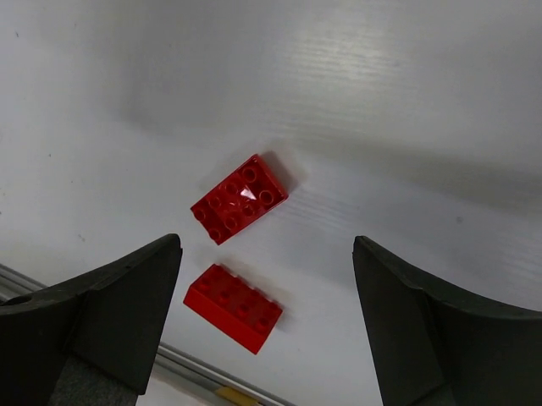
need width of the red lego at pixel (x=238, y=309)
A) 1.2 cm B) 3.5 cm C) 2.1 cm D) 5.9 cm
B) 3.5 cm
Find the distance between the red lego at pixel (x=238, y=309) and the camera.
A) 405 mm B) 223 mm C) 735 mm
B) 223 mm
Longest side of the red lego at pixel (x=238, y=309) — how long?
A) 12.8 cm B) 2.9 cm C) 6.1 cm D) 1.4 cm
C) 6.1 cm
